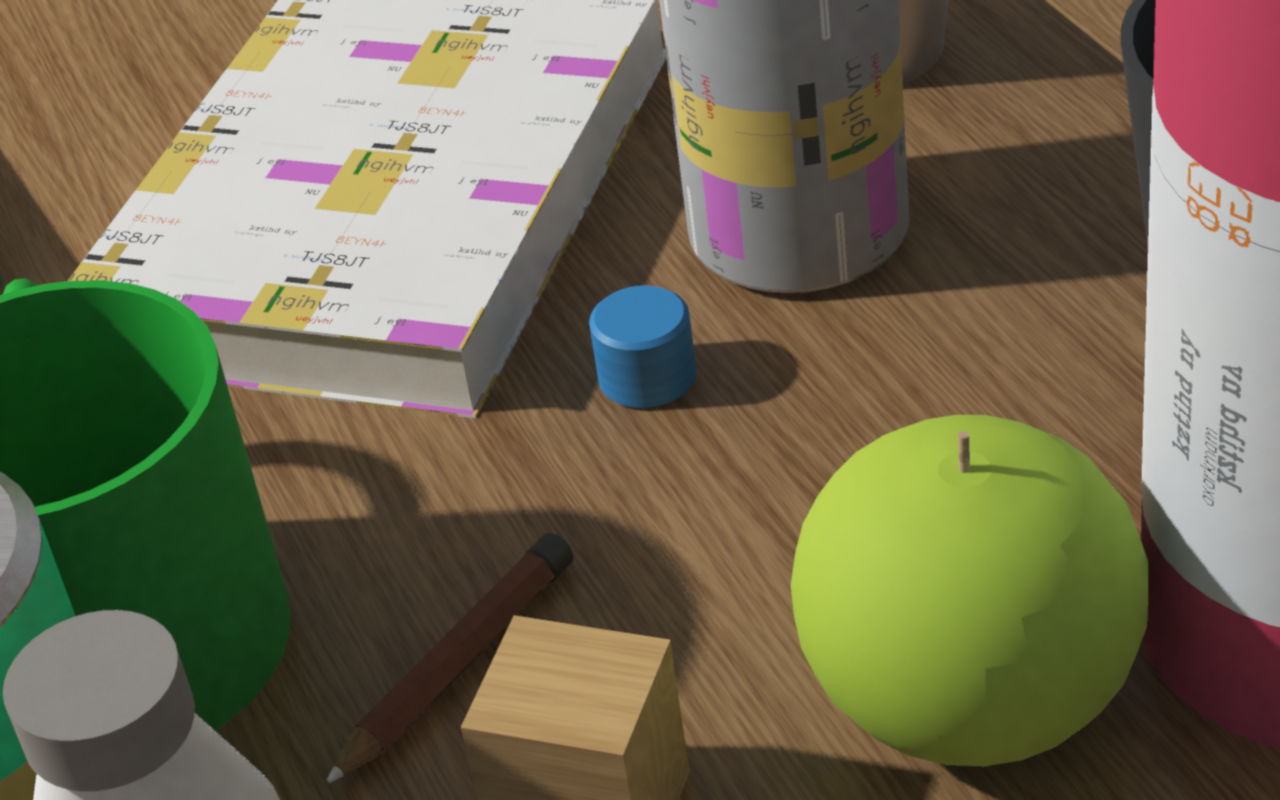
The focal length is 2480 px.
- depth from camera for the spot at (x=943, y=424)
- 57 centimeters
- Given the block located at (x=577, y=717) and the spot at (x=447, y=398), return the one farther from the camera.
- the spot at (x=447, y=398)
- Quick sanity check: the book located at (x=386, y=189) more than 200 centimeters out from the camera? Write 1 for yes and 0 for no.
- 0
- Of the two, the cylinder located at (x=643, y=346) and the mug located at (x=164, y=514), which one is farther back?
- the cylinder
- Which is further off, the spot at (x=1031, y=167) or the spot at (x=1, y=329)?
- the spot at (x=1031, y=167)
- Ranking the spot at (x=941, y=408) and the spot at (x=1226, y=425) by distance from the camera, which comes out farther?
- the spot at (x=941, y=408)
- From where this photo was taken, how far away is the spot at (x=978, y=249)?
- 73 centimeters
